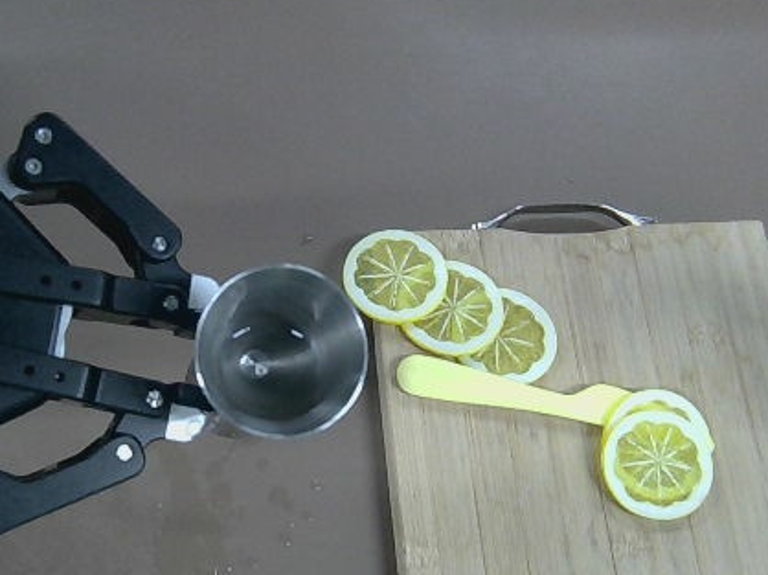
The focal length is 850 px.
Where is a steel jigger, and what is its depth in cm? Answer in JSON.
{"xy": [283, 349], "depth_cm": 26.2}
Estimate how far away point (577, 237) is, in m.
0.495
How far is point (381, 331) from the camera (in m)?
0.471
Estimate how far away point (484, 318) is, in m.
0.466
